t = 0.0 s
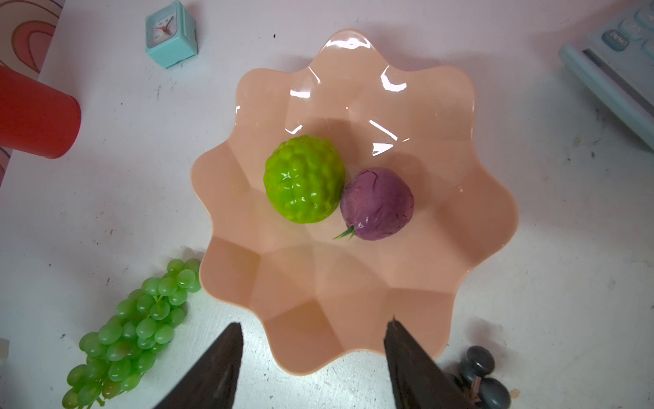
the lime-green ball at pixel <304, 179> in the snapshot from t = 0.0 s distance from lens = 18 cm.
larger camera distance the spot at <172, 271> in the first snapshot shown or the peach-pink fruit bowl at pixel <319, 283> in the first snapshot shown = The spot at <172, 271> in the first snapshot shown.
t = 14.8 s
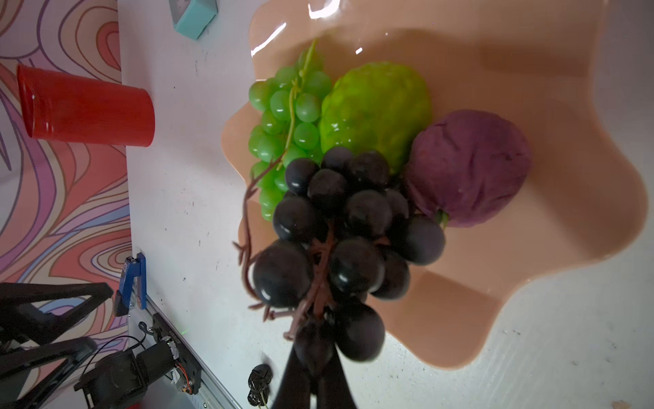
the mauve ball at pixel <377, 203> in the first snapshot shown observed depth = 17 cm.
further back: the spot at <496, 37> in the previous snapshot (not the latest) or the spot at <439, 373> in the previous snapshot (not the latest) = The spot at <496, 37> in the previous snapshot (not the latest).
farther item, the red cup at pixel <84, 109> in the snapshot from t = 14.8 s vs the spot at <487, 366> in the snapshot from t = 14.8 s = The red cup at pixel <84, 109> in the snapshot from t = 14.8 s.
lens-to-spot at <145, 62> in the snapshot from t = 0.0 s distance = 35 cm.
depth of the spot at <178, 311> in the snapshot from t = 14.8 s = 49 cm.
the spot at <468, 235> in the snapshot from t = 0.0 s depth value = 16 cm.
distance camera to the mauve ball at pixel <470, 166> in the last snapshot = 10 cm.
